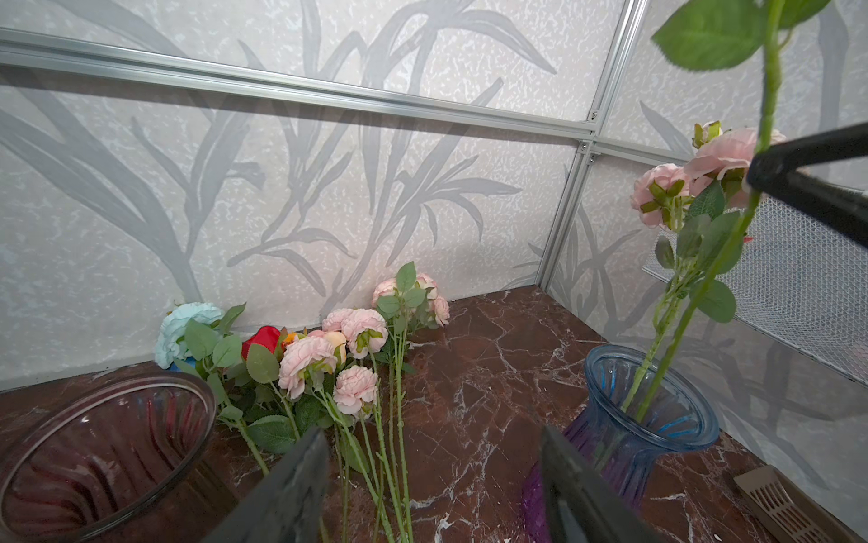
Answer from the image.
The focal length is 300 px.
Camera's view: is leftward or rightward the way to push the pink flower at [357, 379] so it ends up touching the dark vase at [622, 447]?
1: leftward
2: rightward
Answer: 2
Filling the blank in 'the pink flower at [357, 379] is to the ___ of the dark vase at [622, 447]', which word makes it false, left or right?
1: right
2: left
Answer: 1
